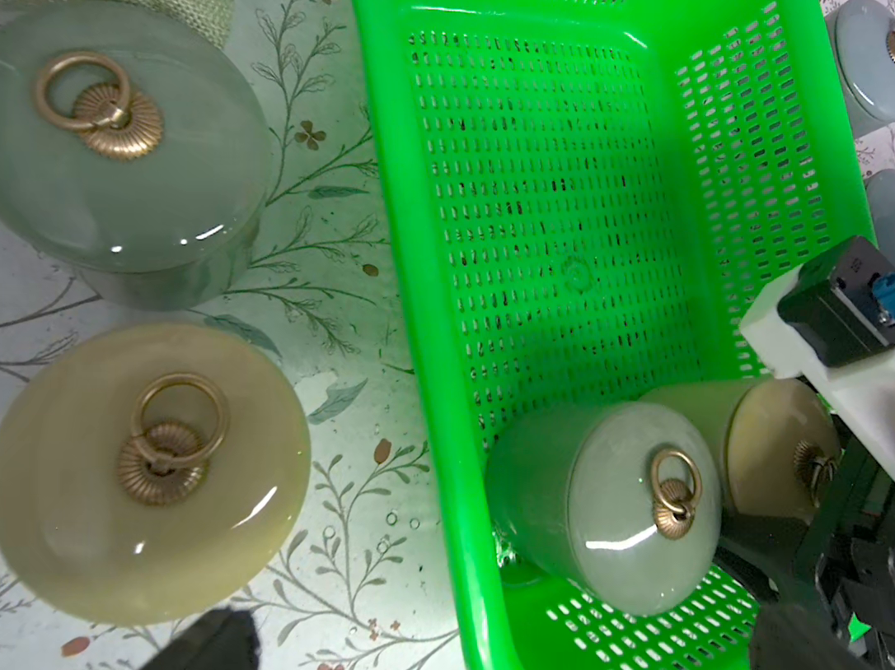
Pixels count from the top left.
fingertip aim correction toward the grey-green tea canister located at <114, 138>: 0.113 m left and 0.062 m up
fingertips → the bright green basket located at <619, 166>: 0.296 m
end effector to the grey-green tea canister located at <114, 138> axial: 0.096 m
